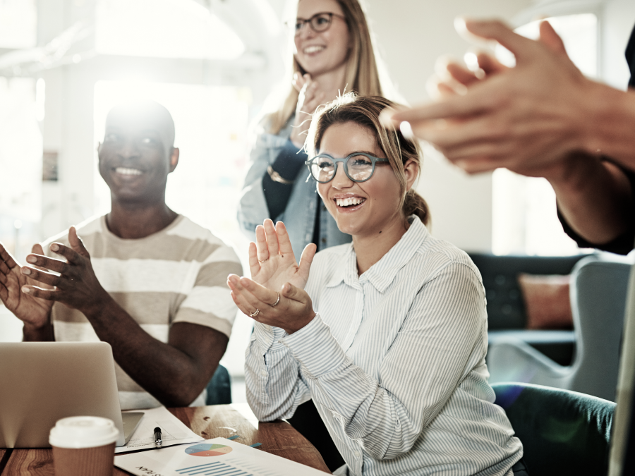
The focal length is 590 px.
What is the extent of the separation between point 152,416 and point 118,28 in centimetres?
329

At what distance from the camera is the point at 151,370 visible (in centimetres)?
149

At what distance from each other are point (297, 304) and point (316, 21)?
131cm

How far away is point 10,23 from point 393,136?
357 centimetres

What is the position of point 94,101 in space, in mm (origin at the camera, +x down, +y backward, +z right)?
(-808, -3514, -1321)

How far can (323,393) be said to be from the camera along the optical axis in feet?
3.66

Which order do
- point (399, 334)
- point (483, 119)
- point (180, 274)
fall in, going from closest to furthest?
1. point (483, 119)
2. point (399, 334)
3. point (180, 274)

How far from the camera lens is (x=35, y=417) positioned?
101 cm

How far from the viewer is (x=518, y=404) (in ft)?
4.39

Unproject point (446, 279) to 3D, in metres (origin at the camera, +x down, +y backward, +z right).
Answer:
(0.09, -1.22, 0.26)

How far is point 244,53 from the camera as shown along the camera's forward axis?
428cm

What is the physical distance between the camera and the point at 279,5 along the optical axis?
4.13 m

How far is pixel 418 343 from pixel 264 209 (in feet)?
3.11

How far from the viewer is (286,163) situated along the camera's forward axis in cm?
190

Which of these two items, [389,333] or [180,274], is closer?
[389,333]

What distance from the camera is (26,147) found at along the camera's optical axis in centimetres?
387

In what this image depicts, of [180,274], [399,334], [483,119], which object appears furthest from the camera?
[180,274]

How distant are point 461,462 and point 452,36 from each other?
4.19 meters

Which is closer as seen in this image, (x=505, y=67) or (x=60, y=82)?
(x=505, y=67)

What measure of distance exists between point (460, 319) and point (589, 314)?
148 centimetres

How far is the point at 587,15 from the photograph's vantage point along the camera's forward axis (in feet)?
16.1

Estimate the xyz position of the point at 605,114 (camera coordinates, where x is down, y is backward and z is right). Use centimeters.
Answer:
(-10, -50, 24)

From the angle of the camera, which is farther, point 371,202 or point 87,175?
point 87,175
